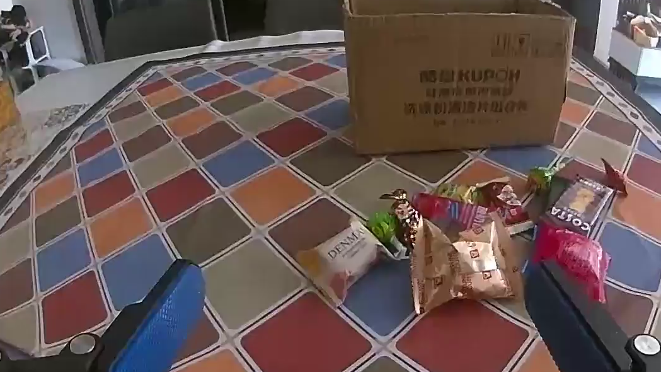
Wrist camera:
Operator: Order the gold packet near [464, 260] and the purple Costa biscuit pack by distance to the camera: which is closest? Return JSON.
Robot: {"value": "gold packet"}
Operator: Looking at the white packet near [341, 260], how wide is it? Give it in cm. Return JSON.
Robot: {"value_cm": 3.6}
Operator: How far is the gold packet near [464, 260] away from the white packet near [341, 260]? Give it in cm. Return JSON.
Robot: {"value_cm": 8.5}
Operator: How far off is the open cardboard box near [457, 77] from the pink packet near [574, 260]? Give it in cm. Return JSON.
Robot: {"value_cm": 20.0}
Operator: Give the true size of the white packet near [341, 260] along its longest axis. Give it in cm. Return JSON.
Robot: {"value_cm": 5.6}
